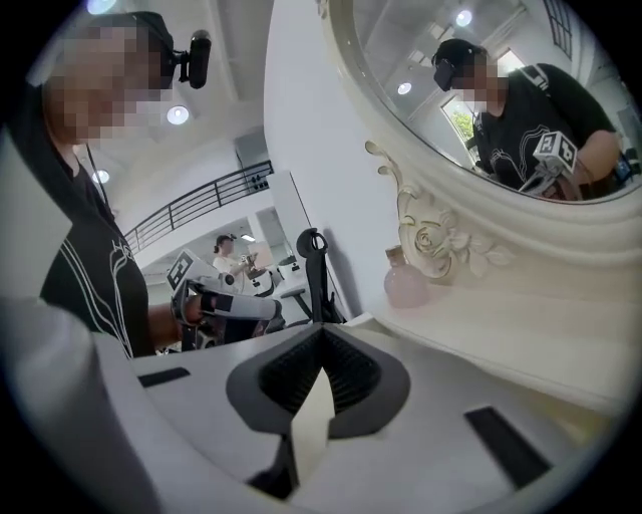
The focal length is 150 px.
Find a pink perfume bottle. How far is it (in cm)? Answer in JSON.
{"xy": [406, 281], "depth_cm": 23.7}
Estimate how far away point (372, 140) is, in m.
0.249
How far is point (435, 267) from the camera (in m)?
0.242
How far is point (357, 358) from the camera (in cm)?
7.3
